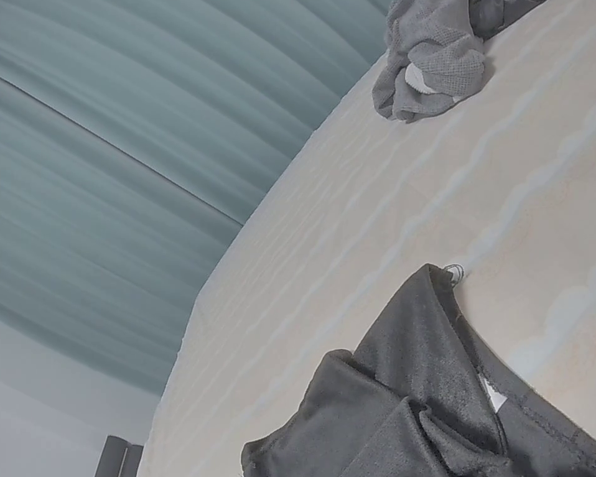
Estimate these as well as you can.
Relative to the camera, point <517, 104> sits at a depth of 0.2m.
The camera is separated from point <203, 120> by 1.5m.
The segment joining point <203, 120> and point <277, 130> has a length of 0.3m.
